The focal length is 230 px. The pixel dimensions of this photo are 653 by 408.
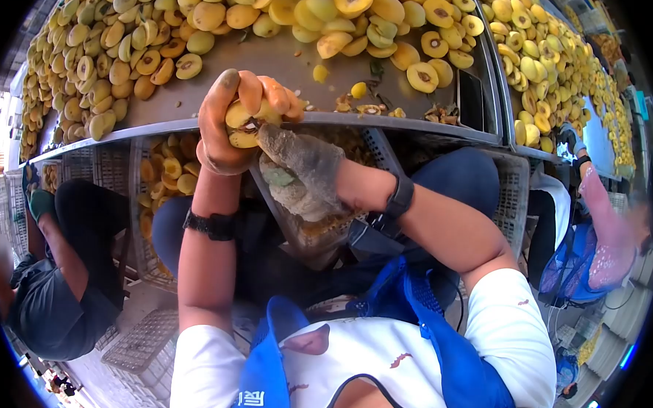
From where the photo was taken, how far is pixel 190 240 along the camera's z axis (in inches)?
10.56

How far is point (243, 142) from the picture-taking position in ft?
0.80

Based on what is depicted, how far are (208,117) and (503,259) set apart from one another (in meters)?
0.43

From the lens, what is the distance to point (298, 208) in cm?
26.4

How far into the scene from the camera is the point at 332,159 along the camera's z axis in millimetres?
232

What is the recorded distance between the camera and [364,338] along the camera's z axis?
0.24 m

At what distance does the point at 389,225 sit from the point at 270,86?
0.20m

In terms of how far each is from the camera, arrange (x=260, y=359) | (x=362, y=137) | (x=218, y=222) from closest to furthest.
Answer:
(x=260, y=359) → (x=218, y=222) → (x=362, y=137)

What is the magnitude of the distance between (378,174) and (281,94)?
0.453 feet

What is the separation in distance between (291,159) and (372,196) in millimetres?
98

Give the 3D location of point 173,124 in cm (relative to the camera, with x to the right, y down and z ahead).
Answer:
(-29.8, -15.3, 34.4)

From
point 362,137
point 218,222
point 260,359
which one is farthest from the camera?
point 362,137

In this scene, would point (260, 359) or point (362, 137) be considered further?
point (362, 137)

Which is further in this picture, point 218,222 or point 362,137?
point 362,137

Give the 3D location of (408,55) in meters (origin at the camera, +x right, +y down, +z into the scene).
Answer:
(0.184, -0.325, 0.392)

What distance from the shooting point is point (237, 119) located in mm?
215

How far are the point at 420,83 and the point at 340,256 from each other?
49.1 cm

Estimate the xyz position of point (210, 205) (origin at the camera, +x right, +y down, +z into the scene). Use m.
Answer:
(-0.151, 0.003, 0.268)

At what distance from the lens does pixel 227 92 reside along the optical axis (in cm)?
18.3

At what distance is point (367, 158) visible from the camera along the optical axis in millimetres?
717

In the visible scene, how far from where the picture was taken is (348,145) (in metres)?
0.67

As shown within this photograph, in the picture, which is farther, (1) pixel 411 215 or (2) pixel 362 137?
(2) pixel 362 137

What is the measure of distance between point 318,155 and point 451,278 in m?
0.37
